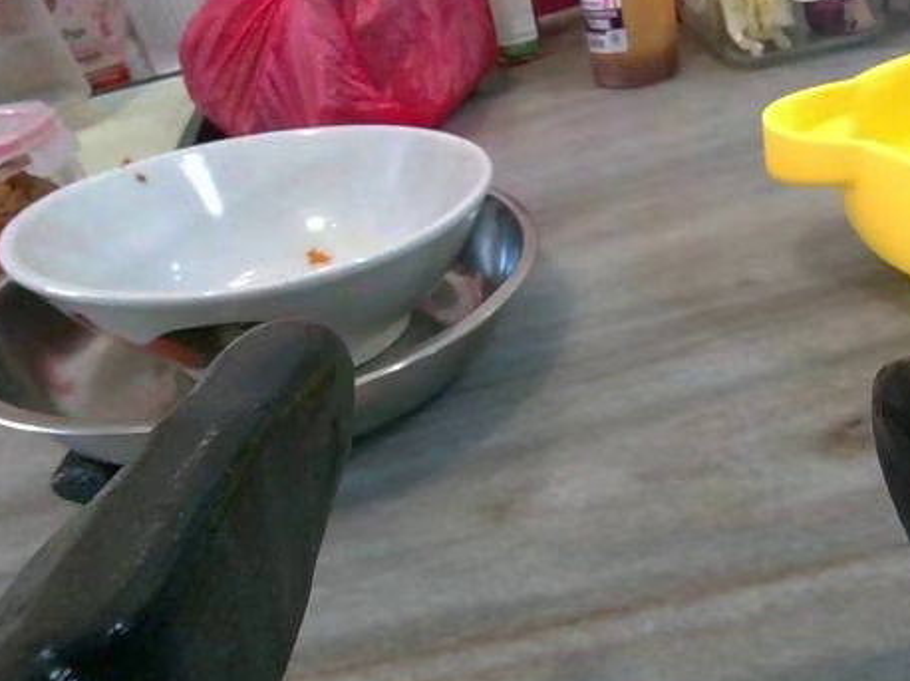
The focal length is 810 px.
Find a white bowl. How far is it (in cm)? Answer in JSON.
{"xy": [330, 227], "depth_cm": 30.2}
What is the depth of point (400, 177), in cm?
29.7
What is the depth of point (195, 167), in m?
0.300
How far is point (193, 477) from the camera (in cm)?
6.5
